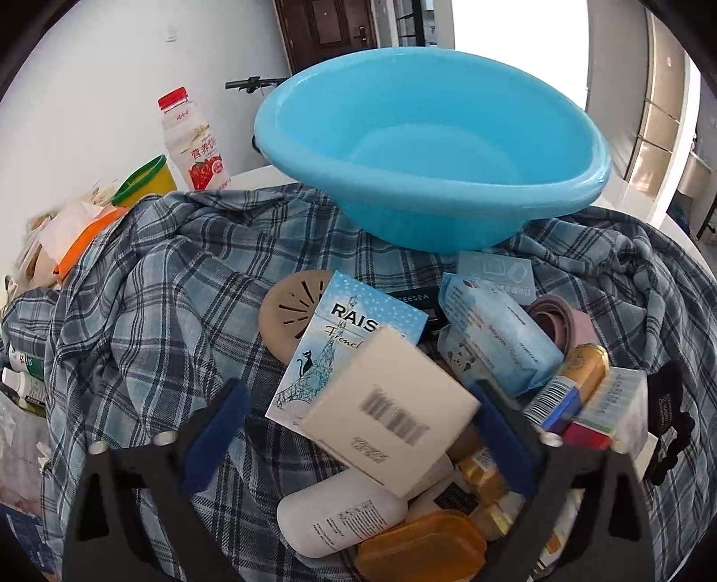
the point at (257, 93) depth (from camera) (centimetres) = 159.8
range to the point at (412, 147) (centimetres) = 29.1
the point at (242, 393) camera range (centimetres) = 9.8
